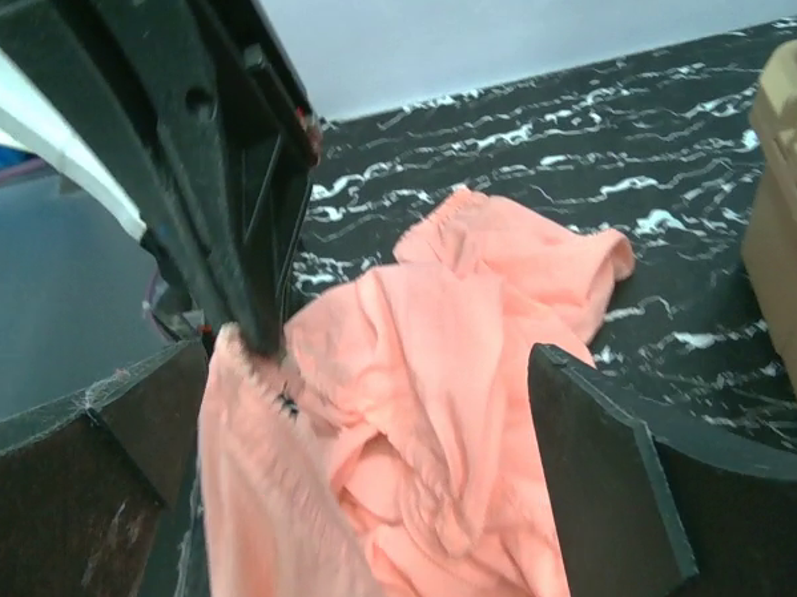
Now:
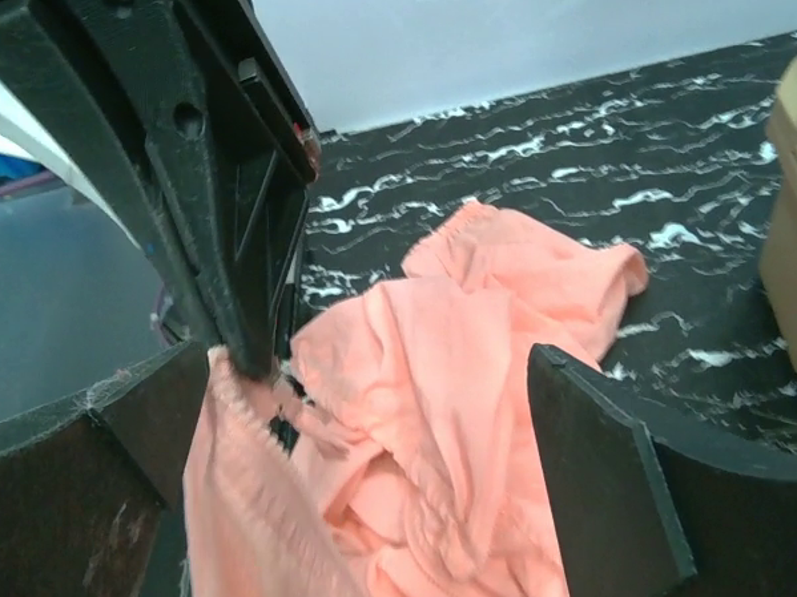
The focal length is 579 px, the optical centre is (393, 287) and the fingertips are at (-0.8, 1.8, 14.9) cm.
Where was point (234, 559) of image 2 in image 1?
[250, 526]
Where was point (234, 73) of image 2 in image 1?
[241, 59]
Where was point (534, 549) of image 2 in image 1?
[526, 524]
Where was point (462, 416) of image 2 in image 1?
[456, 399]
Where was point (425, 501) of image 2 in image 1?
[420, 481]
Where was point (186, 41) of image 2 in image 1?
[198, 28]
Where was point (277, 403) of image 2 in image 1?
[283, 380]
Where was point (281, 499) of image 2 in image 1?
[294, 469]
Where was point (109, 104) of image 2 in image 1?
[122, 88]
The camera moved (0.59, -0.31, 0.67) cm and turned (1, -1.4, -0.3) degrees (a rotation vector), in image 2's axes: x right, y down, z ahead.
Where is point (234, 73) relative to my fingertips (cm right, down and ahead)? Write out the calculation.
In image 1: (241, 59)
Lens distortion: small
Corrected for the turn = (241, 59) rotated by (-1, 1.4, 0.3) degrees = (258, 71)
Shift in x = 258 − 234 = 24 px
Pixels from centre = 258 − 393 = -135 px
Depth = (focal length × move right − pixels from centre × move ahead) ÷ shift = (579 × 0.59 − (-135) × 0.67) ÷ 24 = (341.61 − (-90.45)) ÷ 24 = 432.06 ÷ 24 = 18.0 cm
Right of the camera = (x − centre x) × depth ÷ focal length = (234 − 393) × 18.0 ÷ 579 = -4.9 cm
Down from the camera = (y − centre y) × depth ÷ focal length = (73 − 287) × 18.0 ÷ 579 = -6.7 cm
Offset = (right, down, depth) − fingertips = (-4.9, -6.7, 18.0) − (-0.8, 1.8, 14.9) = (-4.1, -8.5, 3.1) cm
If I closed now, would that point be between the fingertips? no
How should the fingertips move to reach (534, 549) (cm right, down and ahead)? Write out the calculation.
In image 1: (526, 524)
Lens distortion: small, but the shift is too small to rely on once the turn is undone
Depth by eye ≈ 32.1 cm
Right of the camera ≈ 7.9 cm
Down from the camera ≈ 14.7 cm
Offset = (right, down, depth) − fingertips = (7.9, 14.7, 32.1) − (-0.8, 1.8, 14.9) = (8.7, 12.9, 17.2) cm
If I closed now, would that point be between the fingertips? no
